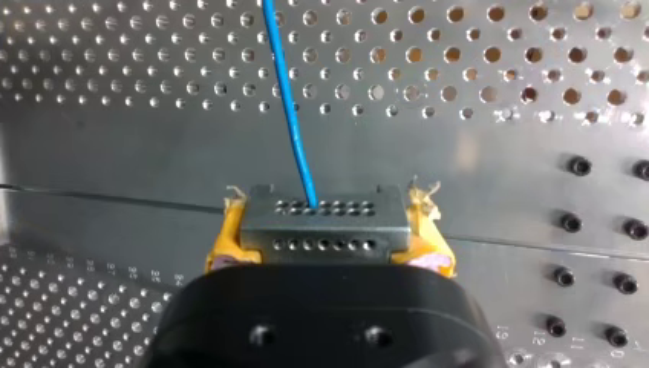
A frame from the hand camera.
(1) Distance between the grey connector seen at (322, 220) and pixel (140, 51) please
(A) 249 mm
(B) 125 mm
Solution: A
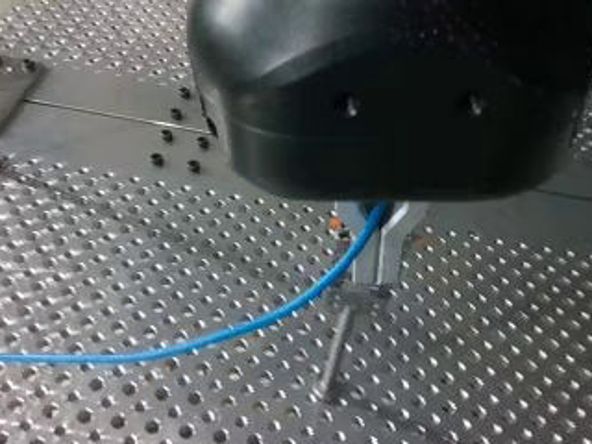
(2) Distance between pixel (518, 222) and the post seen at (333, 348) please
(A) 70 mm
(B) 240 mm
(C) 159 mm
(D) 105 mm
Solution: B
